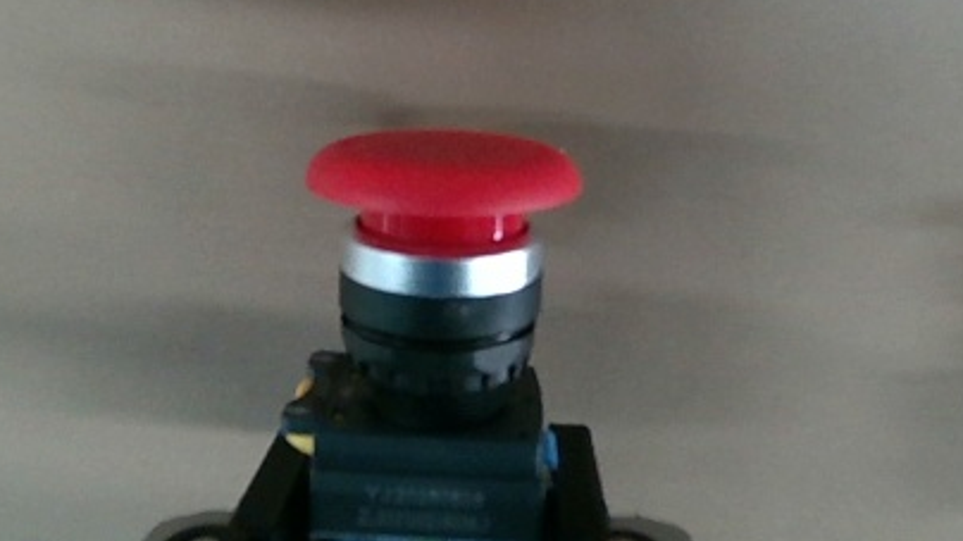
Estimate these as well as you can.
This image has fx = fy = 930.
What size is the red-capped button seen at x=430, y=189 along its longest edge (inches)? 1.5
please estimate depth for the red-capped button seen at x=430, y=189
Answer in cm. 12.2
